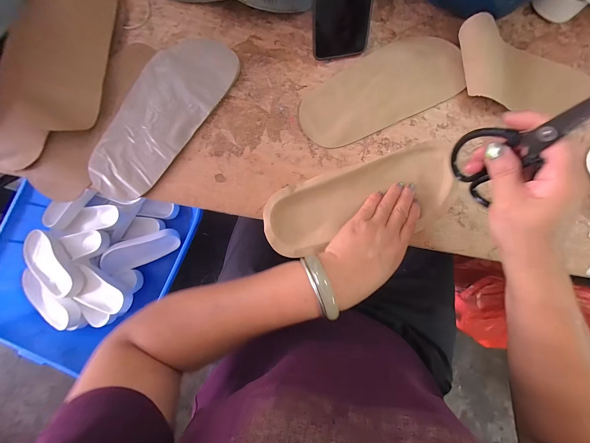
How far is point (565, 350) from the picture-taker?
234 millimetres

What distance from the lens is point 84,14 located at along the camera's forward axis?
361 millimetres

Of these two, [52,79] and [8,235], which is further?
[8,235]

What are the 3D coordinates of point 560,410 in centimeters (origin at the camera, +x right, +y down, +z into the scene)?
(25.4, 18.1, 24.0)

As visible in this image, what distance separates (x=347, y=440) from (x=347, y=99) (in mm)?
371

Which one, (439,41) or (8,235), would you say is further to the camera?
(8,235)

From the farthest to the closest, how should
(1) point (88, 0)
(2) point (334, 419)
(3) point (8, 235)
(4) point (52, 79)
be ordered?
(3) point (8, 235) > (1) point (88, 0) > (4) point (52, 79) > (2) point (334, 419)

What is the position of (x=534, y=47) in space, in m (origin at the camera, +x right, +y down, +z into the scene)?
(0.361, -0.262, 0.378)

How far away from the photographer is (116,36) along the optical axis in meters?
0.362

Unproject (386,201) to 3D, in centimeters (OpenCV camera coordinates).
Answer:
(11.2, -2.5, 30.8)

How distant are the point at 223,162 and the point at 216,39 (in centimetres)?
18.7

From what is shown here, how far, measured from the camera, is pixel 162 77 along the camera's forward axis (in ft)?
1.156

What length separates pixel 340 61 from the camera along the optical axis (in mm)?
369

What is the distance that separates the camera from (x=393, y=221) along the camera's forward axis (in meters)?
0.291

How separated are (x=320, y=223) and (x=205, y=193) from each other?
0.164m

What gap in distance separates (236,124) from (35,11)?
32.7 centimetres

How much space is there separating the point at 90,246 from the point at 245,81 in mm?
731

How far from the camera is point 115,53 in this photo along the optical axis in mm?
359

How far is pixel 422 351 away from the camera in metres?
0.371

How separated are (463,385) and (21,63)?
1461 millimetres

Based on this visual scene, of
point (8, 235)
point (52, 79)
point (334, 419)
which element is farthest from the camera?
point (8, 235)

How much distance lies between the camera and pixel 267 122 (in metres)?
0.356

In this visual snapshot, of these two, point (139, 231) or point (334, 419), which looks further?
point (139, 231)
